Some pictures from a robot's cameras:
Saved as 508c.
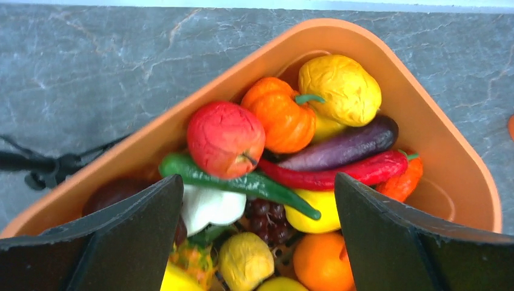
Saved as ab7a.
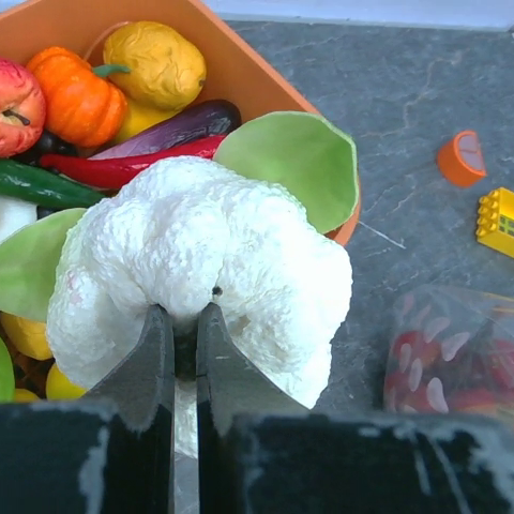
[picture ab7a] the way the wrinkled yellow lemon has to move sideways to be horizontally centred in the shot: right.
